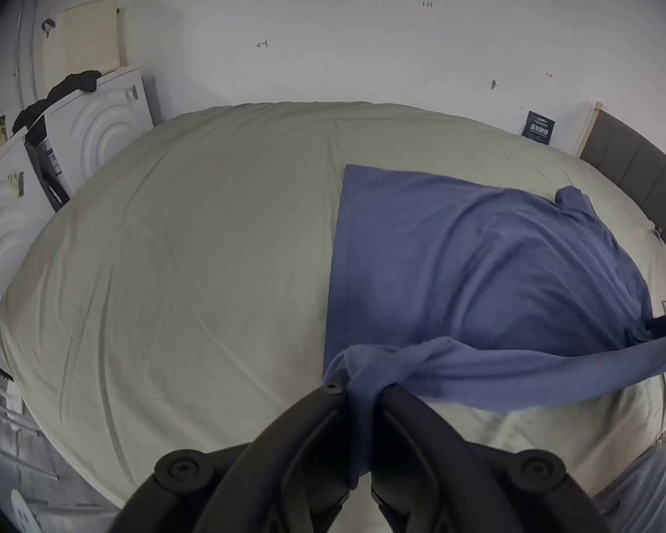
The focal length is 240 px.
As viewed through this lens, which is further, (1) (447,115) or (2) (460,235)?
(1) (447,115)

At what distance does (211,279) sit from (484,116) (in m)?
1.191

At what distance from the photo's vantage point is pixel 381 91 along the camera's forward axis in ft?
2.690

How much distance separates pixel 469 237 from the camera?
0.978 ft

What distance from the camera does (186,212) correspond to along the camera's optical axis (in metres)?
0.347

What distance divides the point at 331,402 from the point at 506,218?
0.401m

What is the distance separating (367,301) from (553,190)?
578mm

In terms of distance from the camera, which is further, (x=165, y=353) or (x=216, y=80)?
(x=216, y=80)

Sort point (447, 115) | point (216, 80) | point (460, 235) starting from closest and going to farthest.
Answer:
1. point (460, 235)
2. point (447, 115)
3. point (216, 80)

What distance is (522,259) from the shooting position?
270 mm

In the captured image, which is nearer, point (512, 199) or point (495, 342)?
point (495, 342)

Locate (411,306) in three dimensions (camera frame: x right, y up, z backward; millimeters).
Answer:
(79, -41, -235)

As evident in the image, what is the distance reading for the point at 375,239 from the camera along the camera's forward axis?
295 millimetres

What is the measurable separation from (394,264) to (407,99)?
0.923 meters

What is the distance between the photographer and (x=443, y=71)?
70.6cm

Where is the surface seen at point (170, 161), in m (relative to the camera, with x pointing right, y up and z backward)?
(-0.413, 0.256, -0.486)

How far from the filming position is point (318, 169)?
0.410 metres

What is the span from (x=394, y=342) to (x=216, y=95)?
1260mm

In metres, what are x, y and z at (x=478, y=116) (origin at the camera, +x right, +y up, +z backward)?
(0.632, 0.677, -0.812)

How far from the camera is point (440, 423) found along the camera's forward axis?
6.1 centimetres

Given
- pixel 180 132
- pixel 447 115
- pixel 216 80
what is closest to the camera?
pixel 180 132

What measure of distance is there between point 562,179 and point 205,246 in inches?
34.81

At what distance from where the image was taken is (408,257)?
277mm
